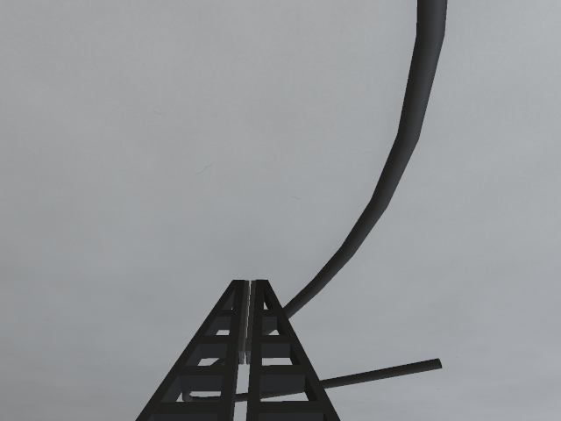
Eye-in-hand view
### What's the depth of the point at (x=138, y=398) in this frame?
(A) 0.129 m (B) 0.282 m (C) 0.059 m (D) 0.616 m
(B) 0.282 m

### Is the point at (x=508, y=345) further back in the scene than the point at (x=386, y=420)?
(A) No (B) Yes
(A) No

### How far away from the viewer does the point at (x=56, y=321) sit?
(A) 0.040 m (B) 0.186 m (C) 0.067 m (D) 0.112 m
(B) 0.186 m

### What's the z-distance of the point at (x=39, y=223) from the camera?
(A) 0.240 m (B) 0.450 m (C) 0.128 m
(C) 0.128 m

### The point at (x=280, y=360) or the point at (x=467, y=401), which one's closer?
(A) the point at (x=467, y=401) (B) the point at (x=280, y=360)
(B) the point at (x=280, y=360)

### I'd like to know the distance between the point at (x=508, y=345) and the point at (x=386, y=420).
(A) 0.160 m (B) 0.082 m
(A) 0.160 m

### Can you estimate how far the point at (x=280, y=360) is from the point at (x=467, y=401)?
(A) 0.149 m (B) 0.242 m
(A) 0.149 m

